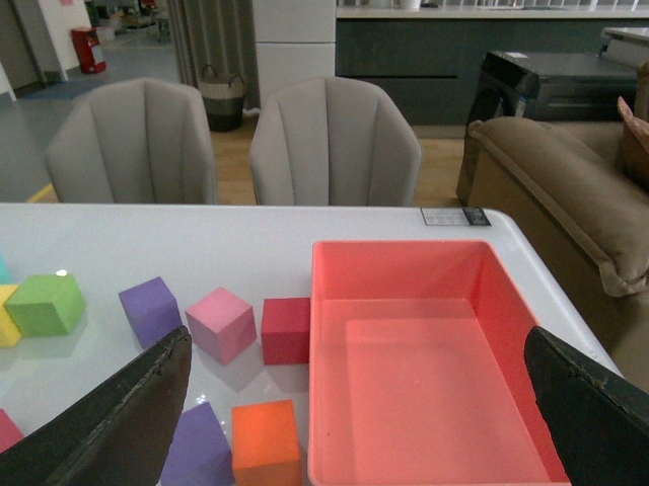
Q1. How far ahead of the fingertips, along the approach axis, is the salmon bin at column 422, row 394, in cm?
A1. 25.9 cm

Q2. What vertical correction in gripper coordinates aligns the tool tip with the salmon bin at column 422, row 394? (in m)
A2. down: 0.330 m

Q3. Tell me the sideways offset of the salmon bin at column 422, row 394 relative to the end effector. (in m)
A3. right: 0.110 m

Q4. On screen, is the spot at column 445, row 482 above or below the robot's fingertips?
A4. below

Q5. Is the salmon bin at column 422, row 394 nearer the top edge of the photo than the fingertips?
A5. no

